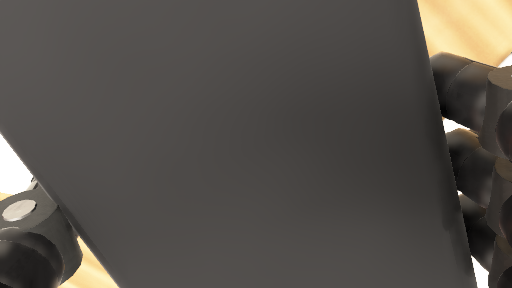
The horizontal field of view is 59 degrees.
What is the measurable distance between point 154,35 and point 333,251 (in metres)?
0.072

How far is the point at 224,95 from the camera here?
9.9 centimetres

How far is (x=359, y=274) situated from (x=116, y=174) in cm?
7.0

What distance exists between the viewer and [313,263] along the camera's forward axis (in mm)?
123

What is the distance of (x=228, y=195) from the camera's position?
0.112m

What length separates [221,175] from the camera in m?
0.109

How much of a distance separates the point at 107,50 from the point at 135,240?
0.051 metres

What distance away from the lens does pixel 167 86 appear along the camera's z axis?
0.097 metres

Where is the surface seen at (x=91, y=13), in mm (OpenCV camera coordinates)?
(-32, -26, 90)

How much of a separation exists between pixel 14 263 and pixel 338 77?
81 mm

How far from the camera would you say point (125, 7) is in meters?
0.089

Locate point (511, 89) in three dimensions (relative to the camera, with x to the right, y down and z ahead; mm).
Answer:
(52, -11, 93)

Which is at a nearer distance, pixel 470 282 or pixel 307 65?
pixel 307 65

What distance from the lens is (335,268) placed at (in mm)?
124

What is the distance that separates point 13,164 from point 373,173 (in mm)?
428

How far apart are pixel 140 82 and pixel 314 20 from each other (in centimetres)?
3.9

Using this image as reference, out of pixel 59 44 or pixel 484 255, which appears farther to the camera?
pixel 484 255

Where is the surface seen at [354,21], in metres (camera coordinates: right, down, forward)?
(0.020, -0.024, 0.091)

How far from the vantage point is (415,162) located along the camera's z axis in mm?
108

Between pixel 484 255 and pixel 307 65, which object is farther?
pixel 484 255

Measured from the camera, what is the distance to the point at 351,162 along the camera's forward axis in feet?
0.353
